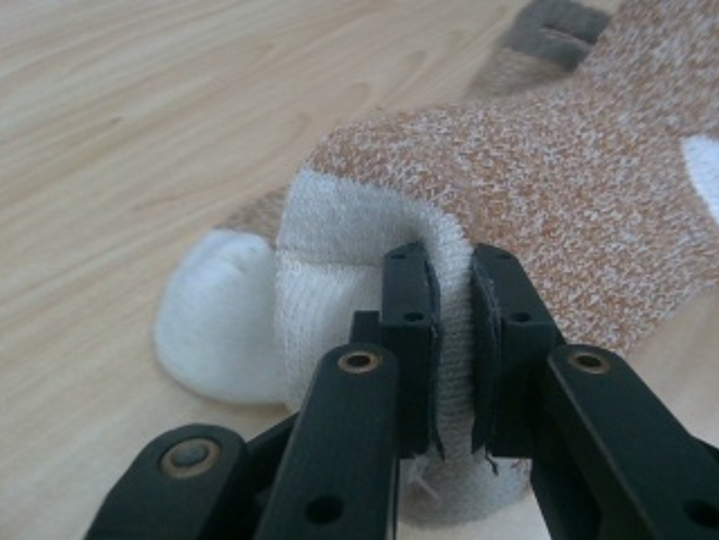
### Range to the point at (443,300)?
9.3 centimeters.

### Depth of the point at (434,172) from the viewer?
11.3 centimeters.

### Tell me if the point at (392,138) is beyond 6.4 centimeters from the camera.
Yep.

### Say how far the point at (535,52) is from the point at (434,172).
21.2 centimeters.

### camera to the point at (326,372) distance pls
6.9 centimeters.

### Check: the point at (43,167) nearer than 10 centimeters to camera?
Nope.

